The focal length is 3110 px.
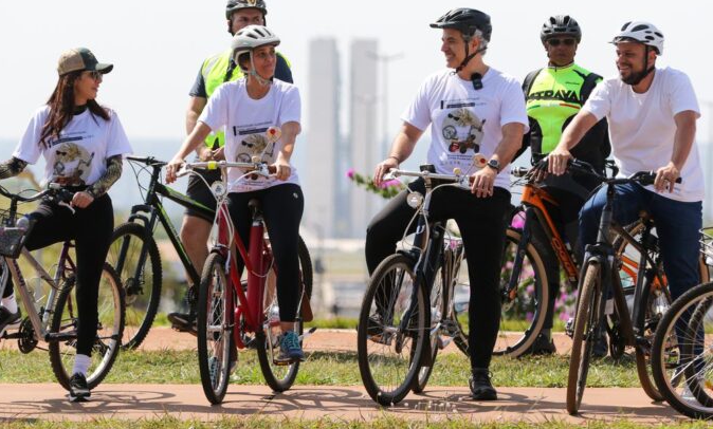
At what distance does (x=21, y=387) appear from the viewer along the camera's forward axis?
17.7 meters

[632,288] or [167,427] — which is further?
[632,288]

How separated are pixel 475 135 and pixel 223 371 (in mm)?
1801

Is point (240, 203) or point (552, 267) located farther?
point (552, 267)

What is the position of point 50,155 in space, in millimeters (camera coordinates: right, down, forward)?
(-1648, -316, 16757)

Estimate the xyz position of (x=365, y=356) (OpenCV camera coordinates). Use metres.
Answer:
(0.04, 0.71, 15.44)

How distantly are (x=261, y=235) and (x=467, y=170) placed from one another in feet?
4.16

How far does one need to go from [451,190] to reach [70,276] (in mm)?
2223

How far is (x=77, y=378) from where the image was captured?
54.3 feet

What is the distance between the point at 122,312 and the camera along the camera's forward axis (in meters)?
17.8

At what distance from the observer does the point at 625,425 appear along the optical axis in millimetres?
14279

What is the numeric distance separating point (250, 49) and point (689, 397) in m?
3.06

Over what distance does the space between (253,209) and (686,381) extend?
108 inches

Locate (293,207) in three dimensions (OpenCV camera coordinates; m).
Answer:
(-0.34, -0.04, 16.65)

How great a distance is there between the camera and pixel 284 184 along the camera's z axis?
1670cm

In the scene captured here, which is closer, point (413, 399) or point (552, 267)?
point (413, 399)

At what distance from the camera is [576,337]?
1493cm

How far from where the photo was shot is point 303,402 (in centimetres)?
1643

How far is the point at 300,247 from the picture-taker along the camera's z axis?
19.3m

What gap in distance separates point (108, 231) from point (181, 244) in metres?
3.57

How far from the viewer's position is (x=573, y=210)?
20.0 metres
